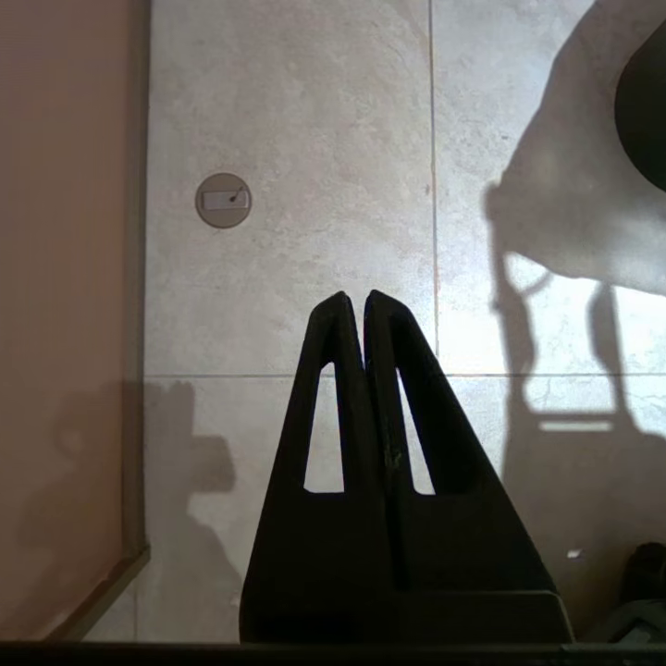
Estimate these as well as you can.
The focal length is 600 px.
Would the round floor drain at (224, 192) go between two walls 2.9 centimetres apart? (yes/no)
no
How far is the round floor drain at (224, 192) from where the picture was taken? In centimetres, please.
63.0 centimetres
